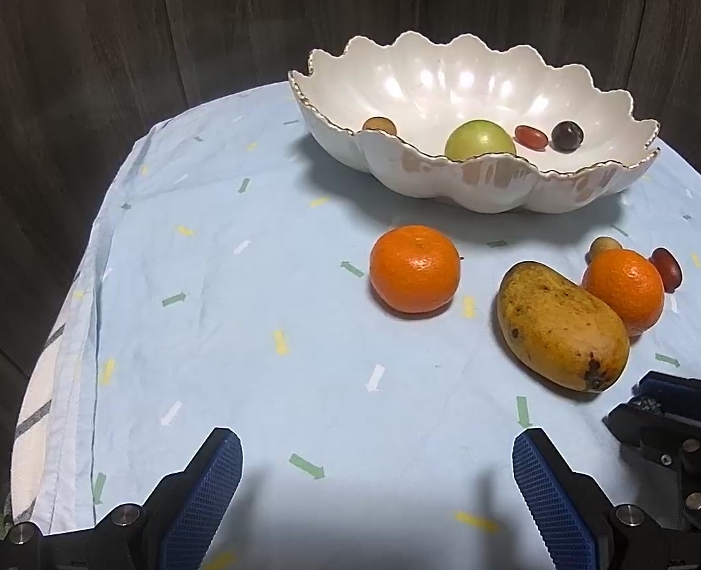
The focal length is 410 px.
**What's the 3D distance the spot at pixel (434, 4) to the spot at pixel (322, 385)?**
about 690 mm

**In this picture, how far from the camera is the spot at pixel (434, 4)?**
about 579 mm

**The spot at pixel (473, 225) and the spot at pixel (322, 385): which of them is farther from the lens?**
the spot at pixel (473, 225)

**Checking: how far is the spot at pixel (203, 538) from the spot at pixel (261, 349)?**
about 115 mm

